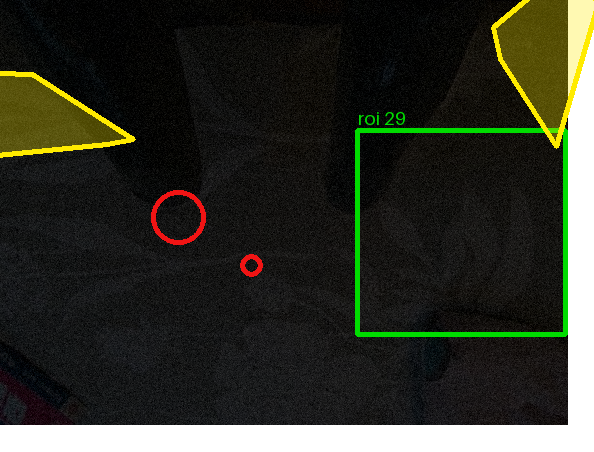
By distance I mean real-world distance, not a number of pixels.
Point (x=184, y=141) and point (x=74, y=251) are 17.1cm apart.
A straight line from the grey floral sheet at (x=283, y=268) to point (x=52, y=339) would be 16.4cm long.
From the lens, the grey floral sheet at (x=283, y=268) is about 21.9cm away.
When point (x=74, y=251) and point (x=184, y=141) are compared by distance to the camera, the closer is point (x=184, y=141).
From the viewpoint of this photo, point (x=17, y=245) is 22.6cm away.
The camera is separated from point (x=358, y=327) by 23.2cm.
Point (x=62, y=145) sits 20.7cm from the camera.
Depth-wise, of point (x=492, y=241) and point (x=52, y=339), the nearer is point (x=492, y=241).
